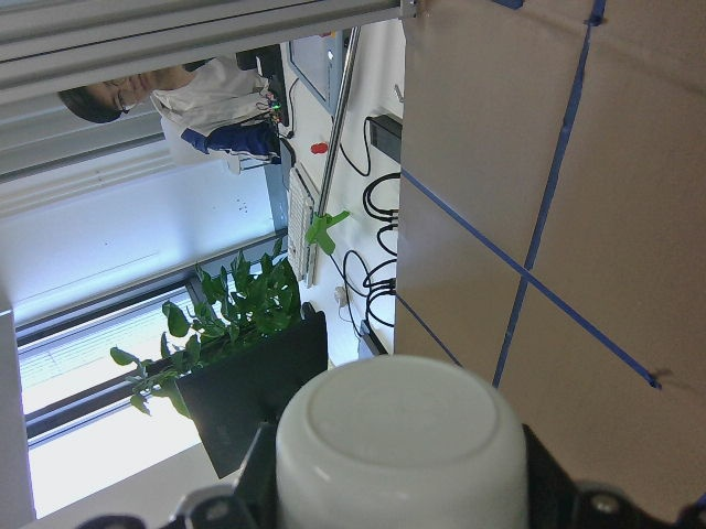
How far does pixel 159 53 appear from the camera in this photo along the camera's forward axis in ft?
1.412

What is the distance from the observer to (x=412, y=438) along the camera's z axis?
110 millimetres

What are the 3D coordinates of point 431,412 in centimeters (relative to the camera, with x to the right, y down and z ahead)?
(1.7, 3.4, 11.7)

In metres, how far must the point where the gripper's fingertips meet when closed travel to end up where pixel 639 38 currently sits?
0.337

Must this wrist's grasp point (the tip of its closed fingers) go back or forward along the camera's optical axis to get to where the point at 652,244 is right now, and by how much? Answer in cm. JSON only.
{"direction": "forward", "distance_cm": 23.7}

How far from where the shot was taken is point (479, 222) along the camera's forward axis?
58.3 centimetres

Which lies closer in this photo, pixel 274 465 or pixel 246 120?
pixel 274 465

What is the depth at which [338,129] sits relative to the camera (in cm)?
86.1

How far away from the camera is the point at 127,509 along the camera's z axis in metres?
2.378

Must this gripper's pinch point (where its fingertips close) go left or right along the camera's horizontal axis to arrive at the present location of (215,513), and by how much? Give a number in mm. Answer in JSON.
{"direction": "left", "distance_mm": 41}

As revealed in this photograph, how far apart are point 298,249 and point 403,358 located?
133.5 centimetres

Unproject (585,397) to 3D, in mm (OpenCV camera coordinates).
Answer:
(239, 138, 532)

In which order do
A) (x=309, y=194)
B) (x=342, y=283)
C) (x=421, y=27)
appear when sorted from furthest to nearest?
(x=342, y=283), (x=309, y=194), (x=421, y=27)

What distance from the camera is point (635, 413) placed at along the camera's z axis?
0.477m

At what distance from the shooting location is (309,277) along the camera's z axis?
1.532m

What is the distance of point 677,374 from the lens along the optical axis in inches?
16.52

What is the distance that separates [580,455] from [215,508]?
0.570 metres

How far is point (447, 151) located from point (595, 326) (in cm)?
24.7

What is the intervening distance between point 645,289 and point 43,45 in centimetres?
50.8

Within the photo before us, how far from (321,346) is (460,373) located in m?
1.006

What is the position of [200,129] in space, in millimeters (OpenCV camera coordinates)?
(-449, -392, 1486)

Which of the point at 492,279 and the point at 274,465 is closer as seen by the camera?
the point at 274,465

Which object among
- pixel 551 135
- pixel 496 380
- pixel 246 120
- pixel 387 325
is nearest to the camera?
pixel 551 135

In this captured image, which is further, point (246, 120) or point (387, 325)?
point (246, 120)

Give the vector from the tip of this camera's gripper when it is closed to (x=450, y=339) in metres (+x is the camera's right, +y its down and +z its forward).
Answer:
(0.127, 0.053, 0.589)

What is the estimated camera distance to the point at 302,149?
4.013 ft

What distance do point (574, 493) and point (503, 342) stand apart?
535 millimetres
